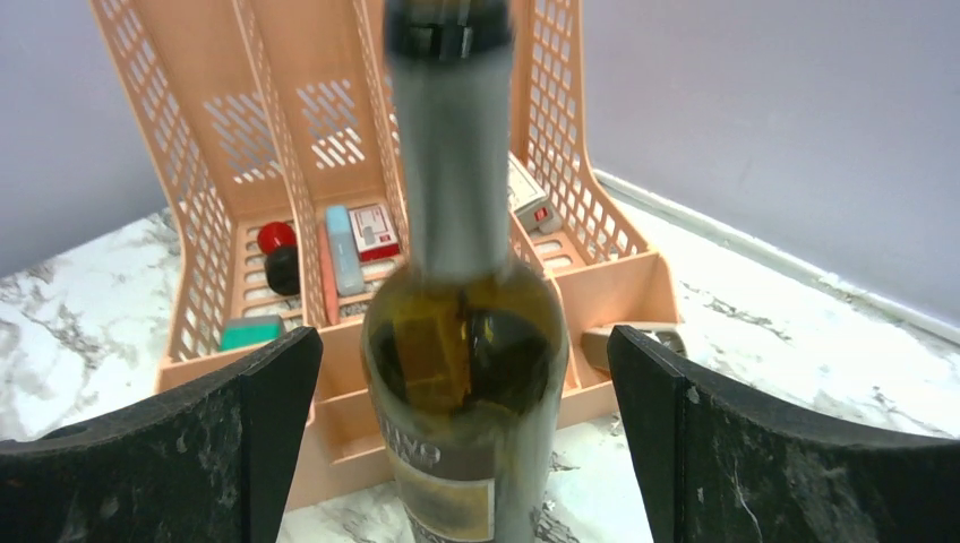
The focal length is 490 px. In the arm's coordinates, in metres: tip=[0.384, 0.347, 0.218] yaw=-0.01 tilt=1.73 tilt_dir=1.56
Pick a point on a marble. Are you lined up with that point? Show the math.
Marble: pixel (802, 344)
Where the gripper would land, going straight down: (465, 336)
Gap right in the image ≈ 0.263 m
Gap up in the image ≈ 0.160 m
Image right, in the arm's axes = (cos(yaw), sin(yaw)) = (cos(-0.01), sin(-0.01)) = (1.000, -0.010)
Image up, in the arm's axes = (-sin(yaw), cos(yaw)) = (0.010, 1.000)
Move = gap right × image right + gap up × image up = 0.263 × (1.000, -0.010) + 0.160 × (0.010, 1.000) = (0.265, 0.157) m
Target = tip + move = (0.384, 0.347) + (0.265, 0.157) = (0.649, 0.504) m
Distance to move = √(0.265² + 0.157²) = 0.308 m
Lined up (within 0.02 m)? 0.308 ≥ 0.02, so no
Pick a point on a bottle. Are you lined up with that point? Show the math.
Bottle: pixel (464, 327)
Where the gripper would land, going straight down: (465, 336)
Gap right in the image ≈ 0.000 m
Gap up in the image ≈ -0.005 m
Image right, in the arm's axes = (cos(yaw), sin(yaw)) = (cos(-0.01), sin(-0.01)) = (1.000, -0.010)
Image up, in the arm's axes = (-sin(yaw), cos(yaw)) = (0.010, 1.000)
Move = gap right × image right + gap up × image up = 0.000 × (1.000, -0.010) + (-0.005) × (0.010, 1.000) = (0.000, -0.005) m
Target = tip + move = (0.384, 0.347) + (0.000, -0.005) = (0.384, 0.342) m
Distance to move = √(0.000² + (-0.005)²) = 0.005 m
Lined up (within 0.02 m)? 0.005 < 0.02, so yes
